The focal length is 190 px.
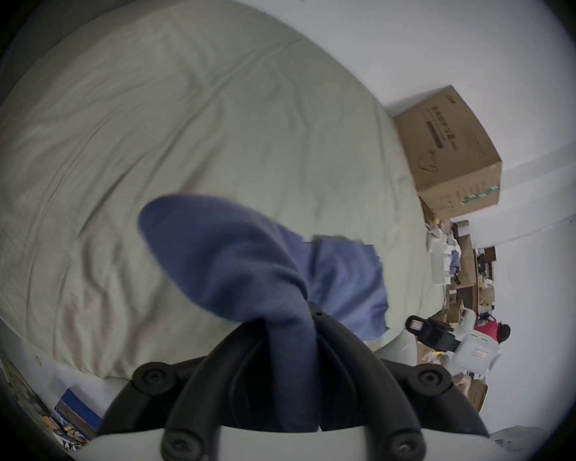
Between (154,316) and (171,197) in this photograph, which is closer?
(154,316)

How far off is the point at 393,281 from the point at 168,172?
1.719 ft

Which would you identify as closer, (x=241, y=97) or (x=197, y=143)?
(x=197, y=143)

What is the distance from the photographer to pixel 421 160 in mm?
771

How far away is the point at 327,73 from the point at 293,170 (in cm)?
53.5

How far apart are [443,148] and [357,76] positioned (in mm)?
605

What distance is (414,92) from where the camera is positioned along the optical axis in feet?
2.445

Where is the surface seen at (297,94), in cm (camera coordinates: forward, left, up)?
(35.5, -2.0, 31.5)

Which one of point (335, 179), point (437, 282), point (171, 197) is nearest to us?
point (171, 197)

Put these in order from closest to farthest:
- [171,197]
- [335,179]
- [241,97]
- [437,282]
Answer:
[171,197] < [241,97] < [335,179] < [437,282]

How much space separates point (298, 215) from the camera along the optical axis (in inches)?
11.03

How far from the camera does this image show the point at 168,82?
0.186 metres

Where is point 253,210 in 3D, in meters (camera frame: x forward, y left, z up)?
(0.235, 0.045, 0.025)

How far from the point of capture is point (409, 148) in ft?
2.779

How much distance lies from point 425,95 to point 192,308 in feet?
4.695

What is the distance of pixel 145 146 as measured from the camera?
16.5cm

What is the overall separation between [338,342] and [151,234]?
0.613 feet

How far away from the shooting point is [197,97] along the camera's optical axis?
0.698 ft

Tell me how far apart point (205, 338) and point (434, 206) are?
1188 mm

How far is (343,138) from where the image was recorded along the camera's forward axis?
0.421 meters

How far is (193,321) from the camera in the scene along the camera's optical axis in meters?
0.166

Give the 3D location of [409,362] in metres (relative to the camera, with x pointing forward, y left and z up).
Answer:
(0.372, -0.344, -0.383)

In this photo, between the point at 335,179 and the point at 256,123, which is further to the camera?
the point at 335,179
